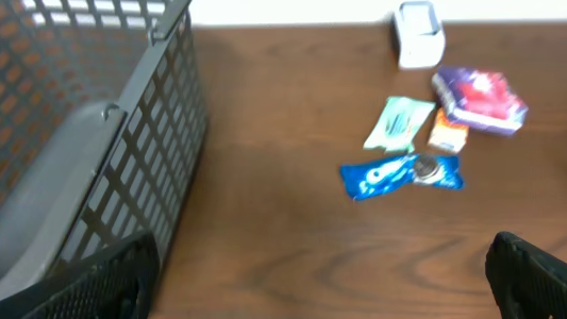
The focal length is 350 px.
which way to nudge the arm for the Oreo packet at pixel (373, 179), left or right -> right
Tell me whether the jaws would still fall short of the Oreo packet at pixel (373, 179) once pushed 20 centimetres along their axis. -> Yep
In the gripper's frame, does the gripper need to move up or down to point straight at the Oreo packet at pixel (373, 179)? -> Down
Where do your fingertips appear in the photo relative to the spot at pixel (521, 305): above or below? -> Above
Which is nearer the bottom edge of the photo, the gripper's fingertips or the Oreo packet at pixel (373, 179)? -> The gripper's fingertips
